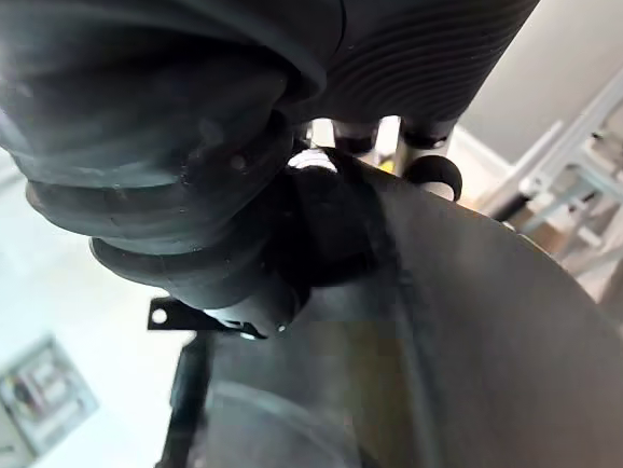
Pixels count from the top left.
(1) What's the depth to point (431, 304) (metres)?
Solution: 0.091 m
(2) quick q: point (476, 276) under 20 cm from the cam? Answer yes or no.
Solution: Yes
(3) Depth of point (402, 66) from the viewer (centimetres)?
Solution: 7.9 cm
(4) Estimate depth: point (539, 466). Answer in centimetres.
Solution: 7.8 cm
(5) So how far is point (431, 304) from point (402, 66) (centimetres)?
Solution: 6.1 cm
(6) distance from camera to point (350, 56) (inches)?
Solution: 2.9 in
